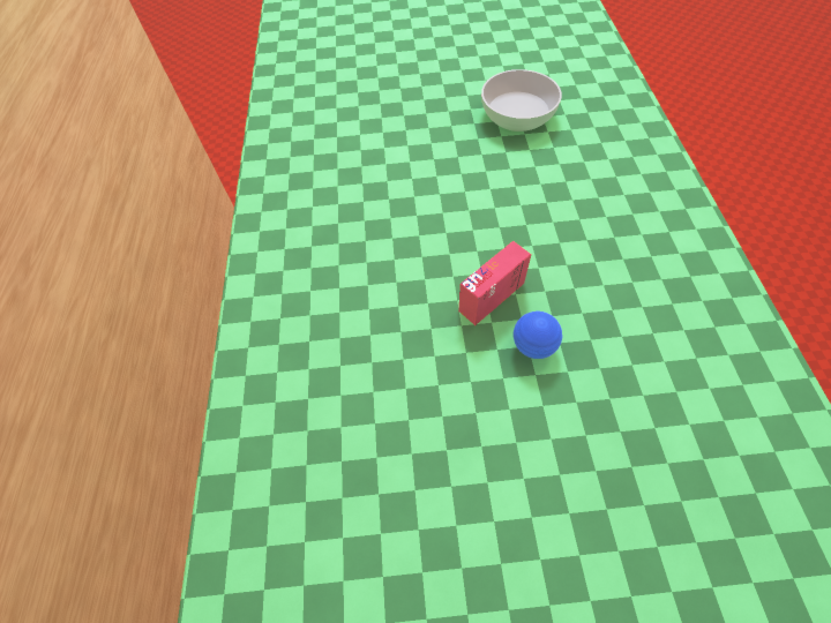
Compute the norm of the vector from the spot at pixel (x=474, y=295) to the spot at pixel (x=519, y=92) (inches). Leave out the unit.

13

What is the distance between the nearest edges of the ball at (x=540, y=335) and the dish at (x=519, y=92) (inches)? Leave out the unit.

10

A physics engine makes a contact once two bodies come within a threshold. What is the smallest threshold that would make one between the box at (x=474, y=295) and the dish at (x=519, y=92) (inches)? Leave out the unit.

7

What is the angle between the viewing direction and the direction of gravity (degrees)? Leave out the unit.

32

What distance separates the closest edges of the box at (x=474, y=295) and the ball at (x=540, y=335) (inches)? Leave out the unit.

1

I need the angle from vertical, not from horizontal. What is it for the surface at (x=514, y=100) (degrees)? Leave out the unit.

90

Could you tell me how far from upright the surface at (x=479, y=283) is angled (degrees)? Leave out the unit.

90

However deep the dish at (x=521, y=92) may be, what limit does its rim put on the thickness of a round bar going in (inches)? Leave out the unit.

3

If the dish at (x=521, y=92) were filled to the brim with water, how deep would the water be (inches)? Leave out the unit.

1

